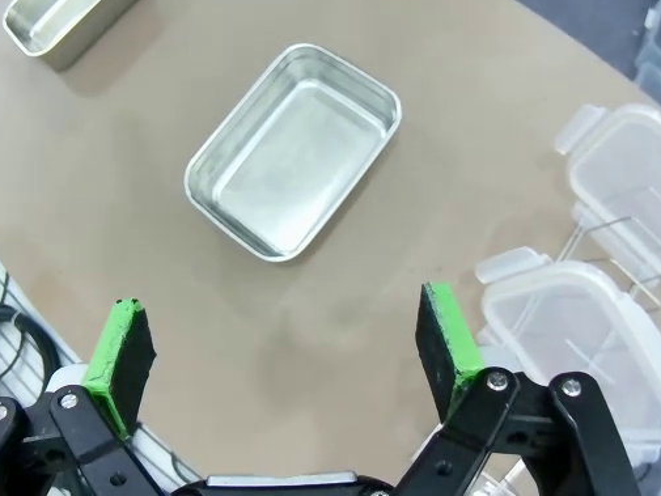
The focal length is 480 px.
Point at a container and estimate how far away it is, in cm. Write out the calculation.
Location: (284, 159)
Edges: (239, 105), (347, 193)
Apparent size = √((347 - 239)² + (193 - 105)²) = 139 px
Real size ≈ 13.0 cm
Depth = focal length × real size / apparent size = 480 × 13.0 / 139 = 44.9 cm
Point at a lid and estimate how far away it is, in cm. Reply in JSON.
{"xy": [631, 155], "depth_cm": 29.6}
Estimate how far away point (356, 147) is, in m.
0.45
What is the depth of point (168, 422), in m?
0.41
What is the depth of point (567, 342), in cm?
28.4
